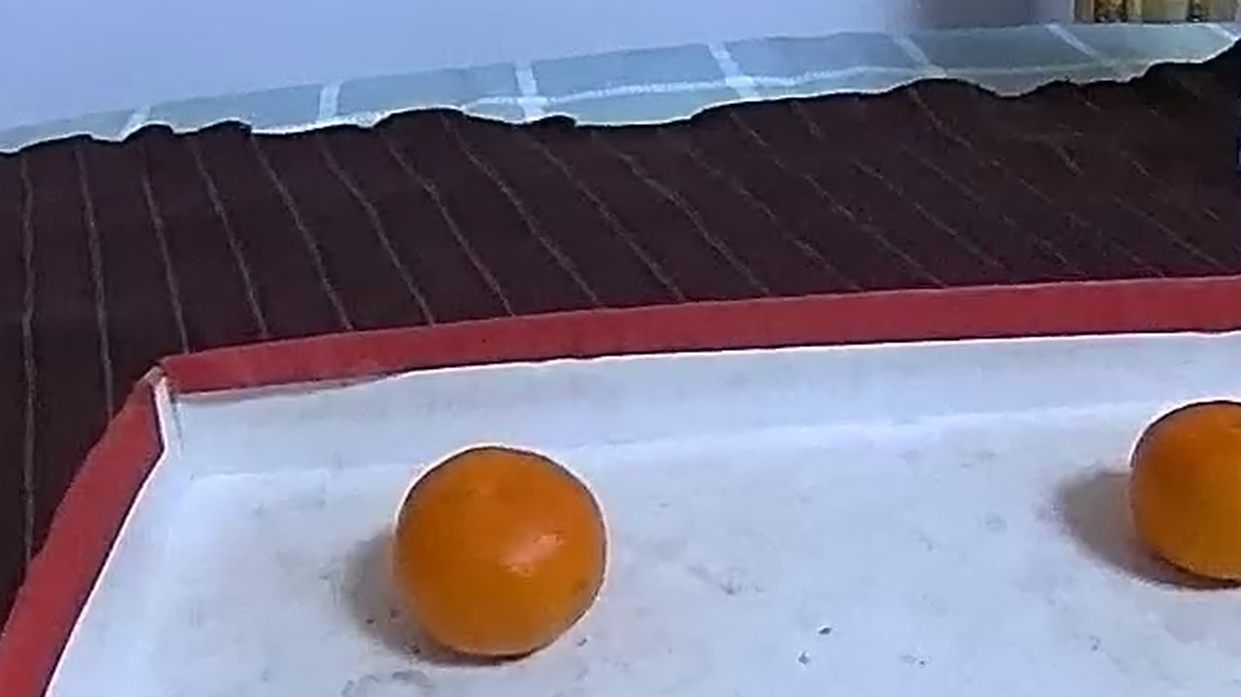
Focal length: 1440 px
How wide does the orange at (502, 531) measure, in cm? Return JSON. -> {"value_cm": 4.2}
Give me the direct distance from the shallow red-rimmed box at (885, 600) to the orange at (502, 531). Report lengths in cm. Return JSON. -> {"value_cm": 8.4}
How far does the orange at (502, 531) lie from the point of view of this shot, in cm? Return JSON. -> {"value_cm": 28.0}
